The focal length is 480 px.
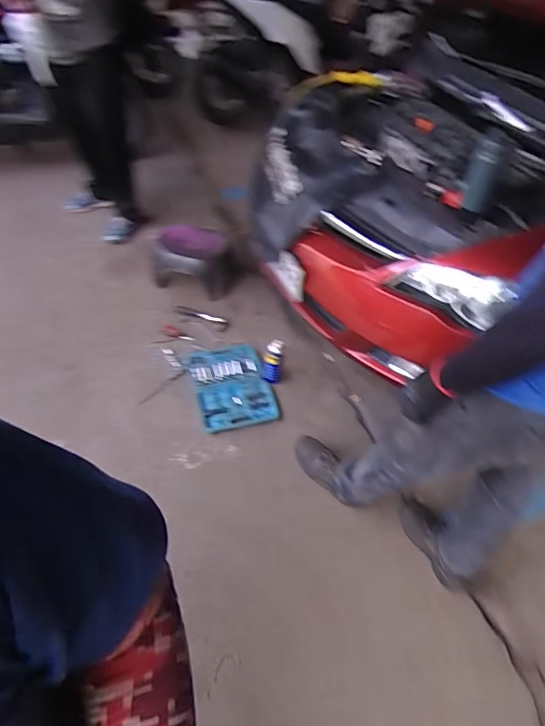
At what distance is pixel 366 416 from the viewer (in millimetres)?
1855

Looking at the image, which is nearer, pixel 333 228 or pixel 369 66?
pixel 333 228

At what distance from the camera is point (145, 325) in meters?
2.142

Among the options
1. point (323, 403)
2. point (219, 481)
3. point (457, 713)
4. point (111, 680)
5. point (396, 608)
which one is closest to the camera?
point (111, 680)

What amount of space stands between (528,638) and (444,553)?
341 mm

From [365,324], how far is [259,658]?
1121mm

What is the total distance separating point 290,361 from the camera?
1.995m

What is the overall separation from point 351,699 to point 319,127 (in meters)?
2.062

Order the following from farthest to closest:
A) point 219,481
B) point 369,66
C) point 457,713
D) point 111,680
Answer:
point 369,66, point 219,481, point 457,713, point 111,680

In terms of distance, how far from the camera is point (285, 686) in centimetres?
129.0

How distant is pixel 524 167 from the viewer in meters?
1.530

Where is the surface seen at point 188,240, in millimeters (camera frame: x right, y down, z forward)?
(-434, -634, 2483)

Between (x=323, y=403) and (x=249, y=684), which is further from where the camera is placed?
(x=323, y=403)

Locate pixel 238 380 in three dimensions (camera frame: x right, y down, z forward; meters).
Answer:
(-0.136, 0.070, 1.916)

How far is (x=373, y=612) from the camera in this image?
4.679ft

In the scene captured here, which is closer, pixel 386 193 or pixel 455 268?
pixel 455 268

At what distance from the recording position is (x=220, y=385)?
1.906m

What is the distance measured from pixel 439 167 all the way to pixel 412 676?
1.682 m

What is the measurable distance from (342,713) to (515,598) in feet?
1.985

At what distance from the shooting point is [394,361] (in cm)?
159.8

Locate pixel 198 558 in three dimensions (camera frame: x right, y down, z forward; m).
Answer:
(-0.224, 0.589, 1.453)

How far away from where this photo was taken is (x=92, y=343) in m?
2.038

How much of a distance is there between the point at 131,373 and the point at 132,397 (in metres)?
0.118
